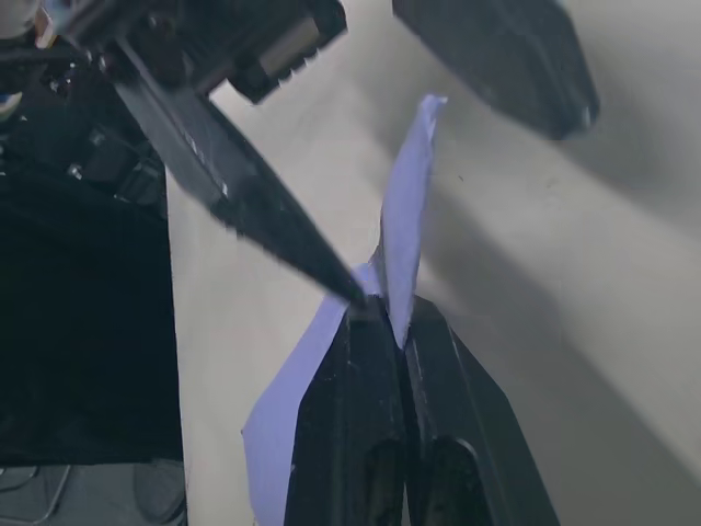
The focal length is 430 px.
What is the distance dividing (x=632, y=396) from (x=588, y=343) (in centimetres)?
1.4

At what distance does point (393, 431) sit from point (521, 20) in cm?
7.3

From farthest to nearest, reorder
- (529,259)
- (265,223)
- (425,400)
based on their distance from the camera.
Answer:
(529,259), (265,223), (425,400)

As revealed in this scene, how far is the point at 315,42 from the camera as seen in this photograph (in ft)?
0.404

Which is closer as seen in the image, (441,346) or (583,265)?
(441,346)

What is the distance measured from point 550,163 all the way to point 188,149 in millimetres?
95

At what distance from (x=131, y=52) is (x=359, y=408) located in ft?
0.306

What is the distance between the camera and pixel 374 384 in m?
0.064

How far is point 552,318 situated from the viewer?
0.108m

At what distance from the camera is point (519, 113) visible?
0.080 meters

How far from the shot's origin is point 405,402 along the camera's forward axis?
6.5 cm

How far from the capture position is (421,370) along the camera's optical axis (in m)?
0.066

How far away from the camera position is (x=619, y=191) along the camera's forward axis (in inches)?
4.13

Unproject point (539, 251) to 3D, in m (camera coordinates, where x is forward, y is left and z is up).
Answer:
(0.114, -0.051, 0.002)

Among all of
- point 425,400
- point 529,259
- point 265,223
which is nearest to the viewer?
point 425,400

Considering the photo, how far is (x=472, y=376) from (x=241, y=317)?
0.156 metres

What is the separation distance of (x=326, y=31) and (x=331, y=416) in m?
0.106

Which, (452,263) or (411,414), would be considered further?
(452,263)

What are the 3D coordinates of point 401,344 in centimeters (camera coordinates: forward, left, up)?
(7.1, -0.8, -1.4)

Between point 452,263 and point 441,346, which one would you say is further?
point 452,263

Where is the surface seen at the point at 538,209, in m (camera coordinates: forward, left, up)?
(0.117, -0.052, 0.014)

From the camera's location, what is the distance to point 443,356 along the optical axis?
68 millimetres

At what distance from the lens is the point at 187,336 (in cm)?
23.1
